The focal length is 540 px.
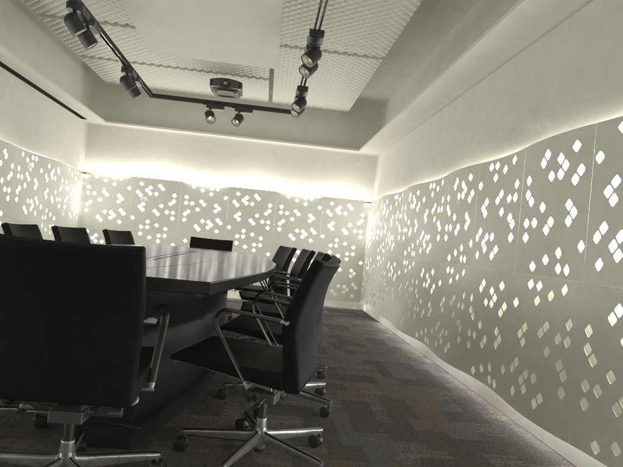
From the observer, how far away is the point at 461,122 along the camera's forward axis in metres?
4.00

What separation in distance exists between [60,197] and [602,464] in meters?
5.66

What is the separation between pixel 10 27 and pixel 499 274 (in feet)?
14.6

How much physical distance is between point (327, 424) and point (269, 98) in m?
5.28

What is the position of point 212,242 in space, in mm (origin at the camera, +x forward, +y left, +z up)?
(5313, 974, -87)

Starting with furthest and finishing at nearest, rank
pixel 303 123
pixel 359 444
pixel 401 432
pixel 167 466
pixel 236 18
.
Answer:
pixel 303 123, pixel 236 18, pixel 401 432, pixel 359 444, pixel 167 466

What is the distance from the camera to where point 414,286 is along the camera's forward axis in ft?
14.9

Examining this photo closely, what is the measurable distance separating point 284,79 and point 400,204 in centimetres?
181

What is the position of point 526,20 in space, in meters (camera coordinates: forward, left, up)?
(2.69, -1.07, 1.06)

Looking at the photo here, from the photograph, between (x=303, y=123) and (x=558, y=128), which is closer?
(x=558, y=128)

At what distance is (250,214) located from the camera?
6805 mm

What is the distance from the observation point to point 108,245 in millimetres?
1442

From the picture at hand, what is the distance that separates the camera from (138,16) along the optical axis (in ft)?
11.4

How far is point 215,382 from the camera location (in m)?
2.95

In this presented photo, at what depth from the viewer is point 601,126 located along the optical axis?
217 cm

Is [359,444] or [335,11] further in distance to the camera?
[335,11]

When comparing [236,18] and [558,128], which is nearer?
[558,128]

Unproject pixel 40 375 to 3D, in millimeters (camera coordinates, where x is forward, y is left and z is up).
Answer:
(1459, 733, -384)

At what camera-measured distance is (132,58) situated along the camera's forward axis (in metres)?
5.49

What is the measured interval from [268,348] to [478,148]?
2.23 metres

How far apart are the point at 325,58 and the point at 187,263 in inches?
120

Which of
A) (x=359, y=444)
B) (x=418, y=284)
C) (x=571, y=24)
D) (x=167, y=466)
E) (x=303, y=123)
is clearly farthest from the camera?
(x=303, y=123)

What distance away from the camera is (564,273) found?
2351mm
